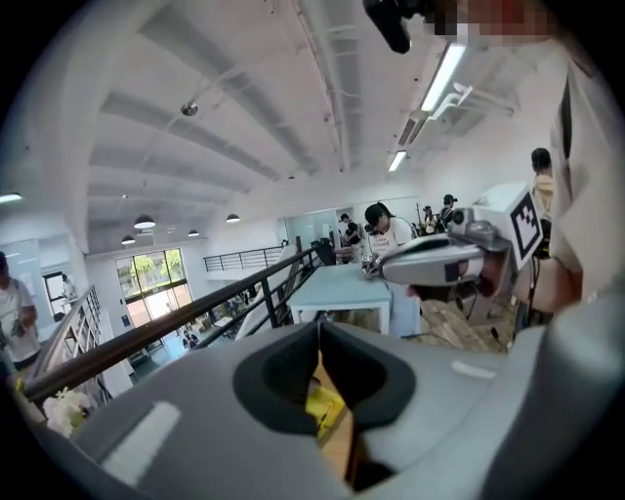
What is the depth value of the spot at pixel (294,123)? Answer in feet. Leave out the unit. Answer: 8.4
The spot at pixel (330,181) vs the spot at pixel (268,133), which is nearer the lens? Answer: spot at pixel (268,133)
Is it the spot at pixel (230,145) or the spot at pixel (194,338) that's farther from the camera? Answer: spot at pixel (194,338)
